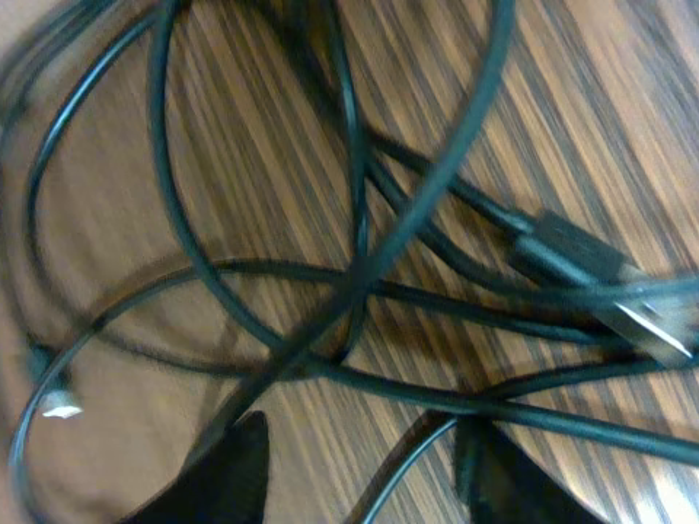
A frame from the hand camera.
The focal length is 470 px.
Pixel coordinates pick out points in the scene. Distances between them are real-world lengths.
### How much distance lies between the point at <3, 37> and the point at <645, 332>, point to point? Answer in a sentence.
The straight-line distance between the point at <3, 37> and the point at <645, 332> is 171 millimetres.

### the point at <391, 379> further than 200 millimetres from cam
No.

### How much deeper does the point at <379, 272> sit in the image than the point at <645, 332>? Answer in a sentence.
The offset in depth of the point at <379, 272> relative to the point at <645, 332> is 24 millimetres.

